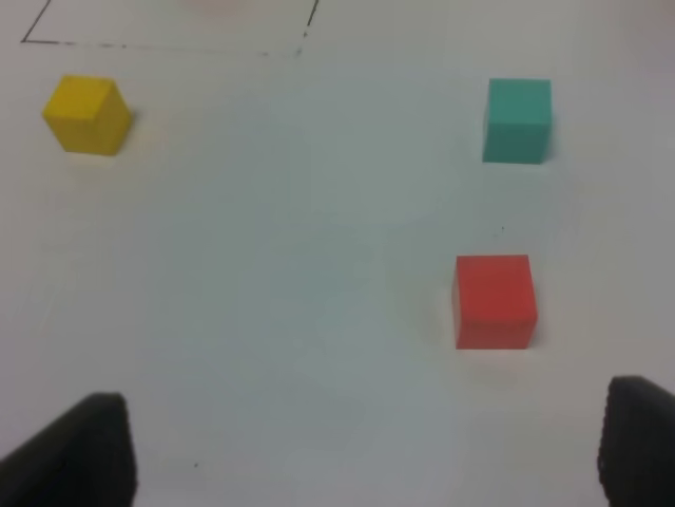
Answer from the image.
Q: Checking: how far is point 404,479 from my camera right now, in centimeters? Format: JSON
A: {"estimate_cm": 34.1}
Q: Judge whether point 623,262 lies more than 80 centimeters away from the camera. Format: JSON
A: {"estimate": false}
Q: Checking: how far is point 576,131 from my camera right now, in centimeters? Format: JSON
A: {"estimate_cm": 47.9}
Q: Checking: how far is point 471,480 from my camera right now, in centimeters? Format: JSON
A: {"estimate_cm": 33.9}
